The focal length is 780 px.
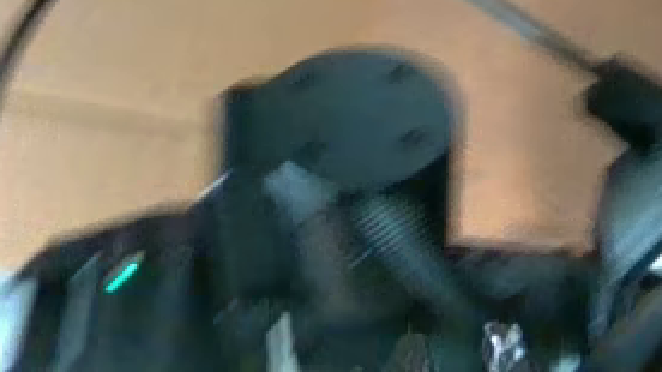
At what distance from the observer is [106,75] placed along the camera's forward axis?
944 mm

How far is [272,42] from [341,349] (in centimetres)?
76.7

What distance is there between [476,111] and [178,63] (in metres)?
0.462

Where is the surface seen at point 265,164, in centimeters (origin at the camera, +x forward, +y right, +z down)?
(20.6, -1.6, -0.6)

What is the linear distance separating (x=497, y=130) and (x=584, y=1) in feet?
0.425

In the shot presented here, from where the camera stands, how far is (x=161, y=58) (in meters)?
0.951

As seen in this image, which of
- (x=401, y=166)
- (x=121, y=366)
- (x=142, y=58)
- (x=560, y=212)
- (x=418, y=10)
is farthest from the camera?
(x=142, y=58)

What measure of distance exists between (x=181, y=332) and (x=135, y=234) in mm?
45

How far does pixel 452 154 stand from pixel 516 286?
0.063 m

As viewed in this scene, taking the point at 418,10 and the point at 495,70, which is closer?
the point at 495,70

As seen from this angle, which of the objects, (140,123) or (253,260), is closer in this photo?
(253,260)

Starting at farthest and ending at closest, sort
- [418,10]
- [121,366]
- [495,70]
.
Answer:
[418,10], [495,70], [121,366]

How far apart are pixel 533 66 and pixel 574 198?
0.117 meters

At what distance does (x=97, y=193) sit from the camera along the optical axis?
3.221 feet

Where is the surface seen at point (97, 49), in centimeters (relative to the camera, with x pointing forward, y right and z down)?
(93.4, -26.7, -16.1)

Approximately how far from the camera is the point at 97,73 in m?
0.941

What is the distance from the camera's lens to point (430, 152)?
0.660 ft

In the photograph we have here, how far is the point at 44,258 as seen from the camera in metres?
0.284

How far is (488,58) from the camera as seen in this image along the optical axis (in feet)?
1.987

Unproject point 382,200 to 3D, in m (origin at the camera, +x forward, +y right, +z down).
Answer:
(0.199, 0.014, 0.003)

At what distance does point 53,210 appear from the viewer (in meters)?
0.977

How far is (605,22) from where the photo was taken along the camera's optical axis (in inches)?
17.70
